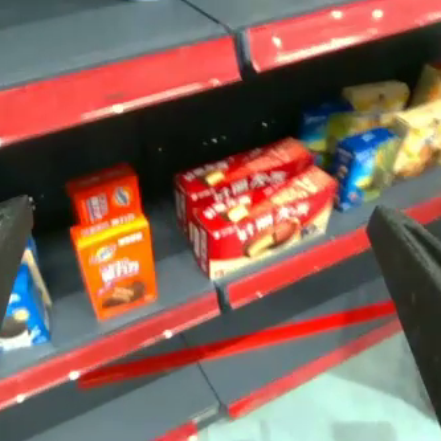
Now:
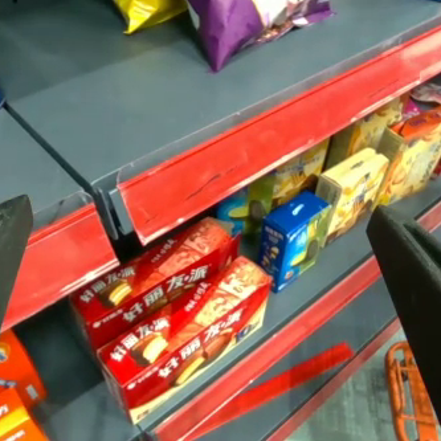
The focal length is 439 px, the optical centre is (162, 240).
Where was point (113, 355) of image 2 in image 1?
[205, 213]
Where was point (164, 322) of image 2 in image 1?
[247, 199]
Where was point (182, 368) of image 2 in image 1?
[255, 239]
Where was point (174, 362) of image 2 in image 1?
[250, 228]
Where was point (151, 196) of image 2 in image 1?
[269, 42]
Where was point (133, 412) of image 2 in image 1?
[212, 266]
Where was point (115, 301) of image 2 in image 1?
[210, 182]
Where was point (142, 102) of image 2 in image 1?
out of view
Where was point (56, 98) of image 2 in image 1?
out of view
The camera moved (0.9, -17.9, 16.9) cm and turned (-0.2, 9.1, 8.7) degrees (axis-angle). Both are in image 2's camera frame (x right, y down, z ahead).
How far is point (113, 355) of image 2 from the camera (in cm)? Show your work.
Same point in image 1: (205, 213)
Lens distortion: small
Corrected for the turn = (205, 213) rotated by (0.2, -9.1, -8.7) degrees = (131, 211)
Shift in y = 211 - 355 = -144 px
Pixels from centre = 211 - 240 = -29 px
Depth = (focal length * move down - pixels from centre * move ahead) / shift = (439 * (-17.9) - (-29) * 16.9) / (-144) = (-7858.1 - (-490.1)) / (-144) = -7368 / (-144) = 51.2 cm
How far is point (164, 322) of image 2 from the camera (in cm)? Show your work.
Same point in image 1: (247, 199)
Lens distortion: small
Corrected for the turn = (247, 199) rotated by (0.2, -9.1, -8.7) degrees = (169, 191)
Shift in y = 191 - 322 = -131 px
Pixels from centre = 191 - 240 = -49 px
Depth = (focal length * move down - pixels from centre * move ahead) / shift = (439 * (-17.9) - (-49) * 16.9) / (-131) = (-7858.1 - (-828.1)) / (-131) = -7030 / (-131) = 53.7 cm
